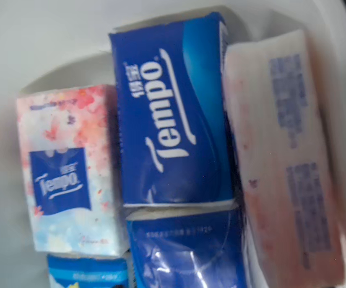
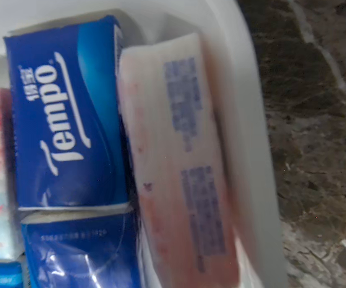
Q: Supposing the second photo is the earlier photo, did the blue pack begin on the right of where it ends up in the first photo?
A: No
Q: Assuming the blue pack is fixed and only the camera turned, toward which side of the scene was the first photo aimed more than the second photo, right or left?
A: Left
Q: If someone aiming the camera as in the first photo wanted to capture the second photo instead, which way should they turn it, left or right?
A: Right
